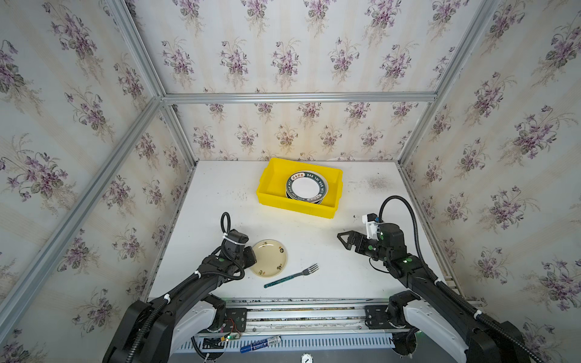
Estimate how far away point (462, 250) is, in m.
0.882
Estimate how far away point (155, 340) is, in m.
0.395
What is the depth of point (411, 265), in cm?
60.5
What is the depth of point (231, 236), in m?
0.684
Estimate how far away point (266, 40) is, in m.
0.865
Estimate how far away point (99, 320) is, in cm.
65.8
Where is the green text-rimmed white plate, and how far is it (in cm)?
(312, 187), 105.1 cm
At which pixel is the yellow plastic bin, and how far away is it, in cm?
(271, 191), 111.9 cm
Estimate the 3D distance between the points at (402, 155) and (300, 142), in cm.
58.9
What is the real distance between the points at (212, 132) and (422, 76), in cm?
101.5
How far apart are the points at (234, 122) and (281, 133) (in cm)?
24.6
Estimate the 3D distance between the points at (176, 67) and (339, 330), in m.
1.185
